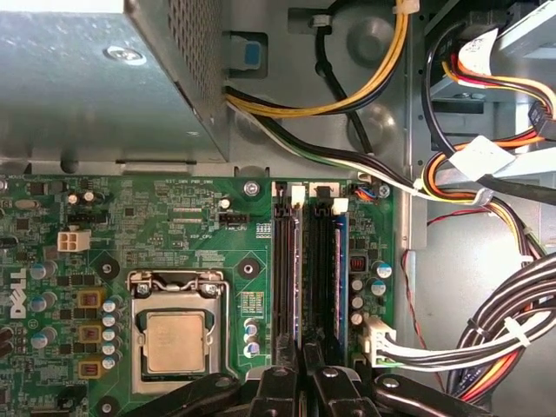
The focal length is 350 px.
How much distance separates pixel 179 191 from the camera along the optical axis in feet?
0.611

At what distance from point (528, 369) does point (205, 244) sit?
221 millimetres

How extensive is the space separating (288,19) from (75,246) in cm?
17.1

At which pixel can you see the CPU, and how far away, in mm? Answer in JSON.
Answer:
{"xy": [175, 340], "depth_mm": 181}

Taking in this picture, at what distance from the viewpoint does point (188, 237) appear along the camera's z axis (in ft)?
0.611

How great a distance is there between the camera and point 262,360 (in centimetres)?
18.8

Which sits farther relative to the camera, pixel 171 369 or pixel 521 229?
pixel 171 369

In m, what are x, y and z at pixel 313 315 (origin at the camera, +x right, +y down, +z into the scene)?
(0.019, 0.054, 0.182)

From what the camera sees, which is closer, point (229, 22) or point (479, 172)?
point (479, 172)

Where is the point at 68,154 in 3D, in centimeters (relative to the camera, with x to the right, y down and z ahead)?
(-10.2, -2.9, 16.7)

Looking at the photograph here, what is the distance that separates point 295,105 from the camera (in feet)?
0.654

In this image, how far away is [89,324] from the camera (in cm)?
17.7

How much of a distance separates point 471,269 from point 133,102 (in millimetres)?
211

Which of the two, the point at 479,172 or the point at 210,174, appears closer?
the point at 479,172

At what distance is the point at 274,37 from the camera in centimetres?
19.8

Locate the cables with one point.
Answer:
(486,339)

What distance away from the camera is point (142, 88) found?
0.074 meters

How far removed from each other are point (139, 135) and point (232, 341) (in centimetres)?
11.9

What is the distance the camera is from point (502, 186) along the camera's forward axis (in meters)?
0.128
